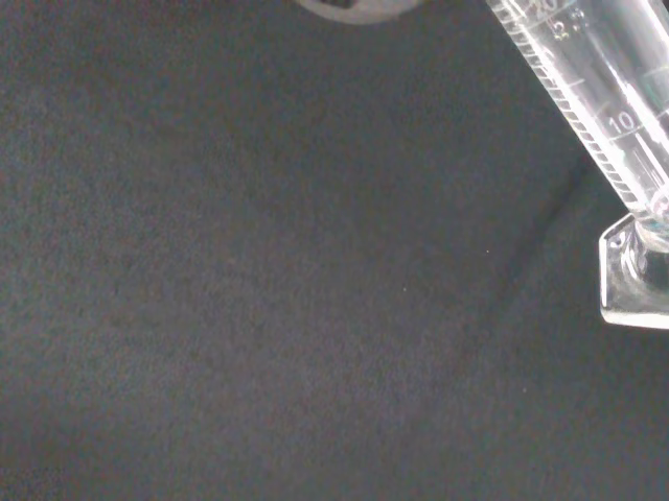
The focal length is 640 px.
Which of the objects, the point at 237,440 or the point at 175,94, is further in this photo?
the point at 237,440

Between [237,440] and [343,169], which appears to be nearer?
[343,169]

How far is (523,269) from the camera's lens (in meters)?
0.31

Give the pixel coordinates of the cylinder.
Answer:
(607, 115)

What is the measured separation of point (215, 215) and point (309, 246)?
4.4 centimetres

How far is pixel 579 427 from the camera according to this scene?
33.3 cm

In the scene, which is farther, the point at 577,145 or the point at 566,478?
the point at 566,478

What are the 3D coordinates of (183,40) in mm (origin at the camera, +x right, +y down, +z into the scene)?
(-62, -86, 260)

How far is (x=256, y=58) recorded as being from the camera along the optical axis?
0.27 metres

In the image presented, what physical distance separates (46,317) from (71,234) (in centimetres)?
4.0

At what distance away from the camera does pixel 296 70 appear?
26.8 centimetres

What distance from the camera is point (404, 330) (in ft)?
1.00

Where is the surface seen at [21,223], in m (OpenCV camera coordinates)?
(-0.132, -0.012, 0.270)

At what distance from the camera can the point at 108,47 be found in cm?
25.7

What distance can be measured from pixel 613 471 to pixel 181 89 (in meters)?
0.29

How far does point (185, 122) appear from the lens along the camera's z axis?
0.27 meters

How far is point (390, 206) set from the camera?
0.29m

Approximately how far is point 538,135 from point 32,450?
0.894ft
